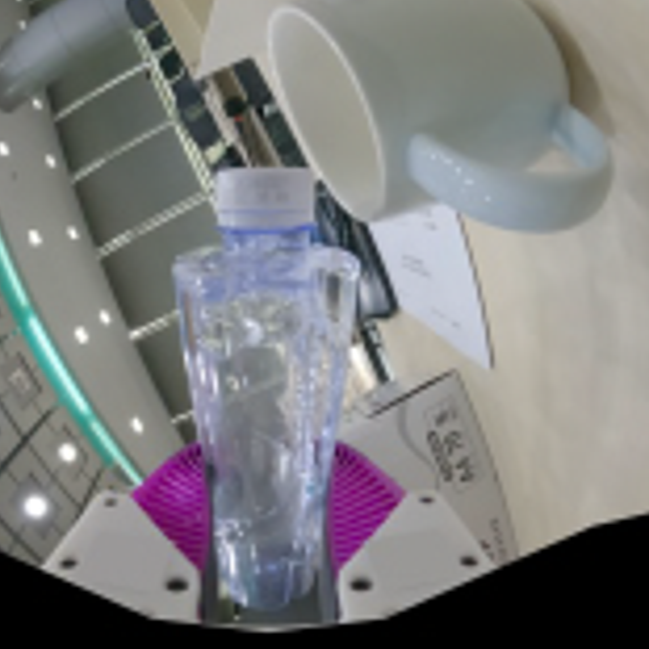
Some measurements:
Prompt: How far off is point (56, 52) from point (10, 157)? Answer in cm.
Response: Roughly 139.9 cm

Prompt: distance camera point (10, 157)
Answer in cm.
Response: Roughly 269.3 cm

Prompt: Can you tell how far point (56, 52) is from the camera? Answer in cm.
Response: Roughly 238.2 cm

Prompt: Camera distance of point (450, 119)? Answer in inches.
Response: Roughly 3.2 in

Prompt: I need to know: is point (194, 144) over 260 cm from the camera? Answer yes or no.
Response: Yes

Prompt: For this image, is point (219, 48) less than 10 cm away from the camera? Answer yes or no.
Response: No

